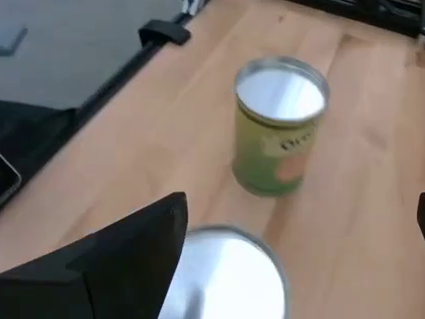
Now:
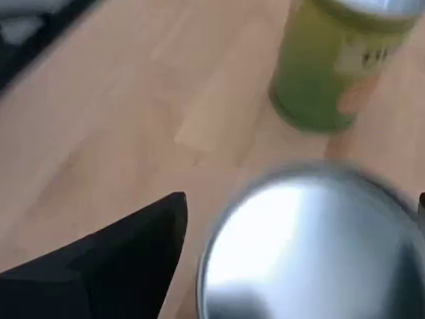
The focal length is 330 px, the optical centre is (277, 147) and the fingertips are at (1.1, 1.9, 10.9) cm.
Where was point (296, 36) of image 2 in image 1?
[240, 131]
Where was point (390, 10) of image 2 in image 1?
[288, 118]
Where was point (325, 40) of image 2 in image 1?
[253, 135]
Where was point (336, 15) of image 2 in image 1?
[255, 121]
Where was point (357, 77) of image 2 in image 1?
[284, 157]
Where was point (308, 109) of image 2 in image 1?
[256, 179]
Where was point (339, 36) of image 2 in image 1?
[261, 134]
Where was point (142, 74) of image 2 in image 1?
[138, 152]
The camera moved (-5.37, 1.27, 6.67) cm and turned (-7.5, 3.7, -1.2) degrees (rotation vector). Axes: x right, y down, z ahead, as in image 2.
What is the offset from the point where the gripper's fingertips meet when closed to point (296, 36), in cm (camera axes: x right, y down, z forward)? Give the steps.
In image 1: (240, 131)
Lens distortion: small
Without the rotation = (240, 131) rotated by (7.5, -3.7, 1.2) degrees = (218, 86)
Parallax in x = 218 - 296 = -78 px
Pixels from centre = 218 - 277 = -59 px
Depth = (focal length · move right - pixels from centre · move ahead) / parallax = (330 · (-5.37) - (-59) · 6.67) / (-78) = (-1772.1 - (-393.53)) / (-78) = -1378.57 / (-78) = 17.7 cm
Right of the camera = (x - centre x) · depth / focal length = (296 - 277) · 17.7 / 330 = 1.0 cm
Down from the camera = (y - centre y) · depth / focal length = (36 - 147) · 17.7 / 330 = -6.0 cm
From the fingertips = (right, down, depth) - fingertips = (1.0, -6.0, 17.7) - (1.1, 1.9, 10.9) = (-0.1, -7.9, 6.8) cm
Would closing now pinch that exact spot? no
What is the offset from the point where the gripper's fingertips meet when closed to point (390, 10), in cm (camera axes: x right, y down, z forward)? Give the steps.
In image 1: (288, 118)
Lens distortion: small
Without the rotation = (288, 118) rotated by (7.5, -3.7, 1.2) degrees = (268, 74)
Parallax in x = 268 - 390 = -122 px
Pixels from centre = 268 - 277 = -9 px
Depth = (focal length · move right - pixels from centre · move ahead) / parallax = (330 · (-5.37) - (-9) · 6.67) / (-122) = (-1772.1 - (-60.03)) / (-122) = -1712.07 / (-122) = 14.0 cm
Right of the camera = (x - centre x) · depth / focal length = (390 - 277) · 14.0 / 330 = 4.8 cm
Down from the camera = (y - centre y) · depth / focal length = (10 - 147) · 14.0 / 330 = -5.8 cm
From the fingertips = (right, down, depth) - fingertips = (4.8, -5.8, 14.0) - (1.1, 1.9, 10.9) = (3.7, -7.7, 3.1) cm
Would closing now pinch that exact spot? no
